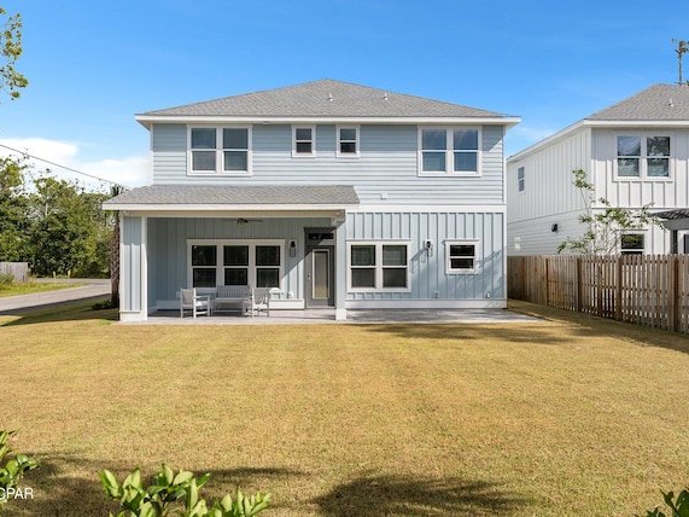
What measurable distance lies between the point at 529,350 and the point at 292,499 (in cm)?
757

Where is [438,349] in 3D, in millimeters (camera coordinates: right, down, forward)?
(1829, 1770, 10682)

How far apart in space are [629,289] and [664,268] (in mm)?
1639

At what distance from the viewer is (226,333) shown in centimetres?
1284

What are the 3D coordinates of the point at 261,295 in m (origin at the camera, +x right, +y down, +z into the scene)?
(-2.51, 1.10, 16.40)

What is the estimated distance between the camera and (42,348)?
35.5 ft

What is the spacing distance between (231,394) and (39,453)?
2587 mm

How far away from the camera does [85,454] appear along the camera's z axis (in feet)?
16.2

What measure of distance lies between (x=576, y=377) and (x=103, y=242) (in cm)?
5180

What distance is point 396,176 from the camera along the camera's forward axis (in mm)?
18196

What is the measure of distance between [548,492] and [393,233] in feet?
46.7

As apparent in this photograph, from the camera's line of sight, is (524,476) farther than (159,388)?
No

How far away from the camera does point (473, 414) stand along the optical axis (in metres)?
6.25

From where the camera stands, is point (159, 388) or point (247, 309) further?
point (247, 309)

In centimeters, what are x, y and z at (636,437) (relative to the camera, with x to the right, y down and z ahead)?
(287, 176, 545)

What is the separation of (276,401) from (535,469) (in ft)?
10.8

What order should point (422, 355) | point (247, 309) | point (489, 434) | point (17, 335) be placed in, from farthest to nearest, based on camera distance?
point (247, 309), point (17, 335), point (422, 355), point (489, 434)

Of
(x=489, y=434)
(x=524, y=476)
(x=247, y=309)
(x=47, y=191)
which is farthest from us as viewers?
(x=47, y=191)

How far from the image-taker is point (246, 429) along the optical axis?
5.71m

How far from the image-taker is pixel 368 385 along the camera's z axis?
25.3 feet

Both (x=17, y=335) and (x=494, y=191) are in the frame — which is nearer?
(x=17, y=335)

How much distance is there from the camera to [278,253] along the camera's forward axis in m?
18.0

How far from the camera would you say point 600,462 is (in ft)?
15.8
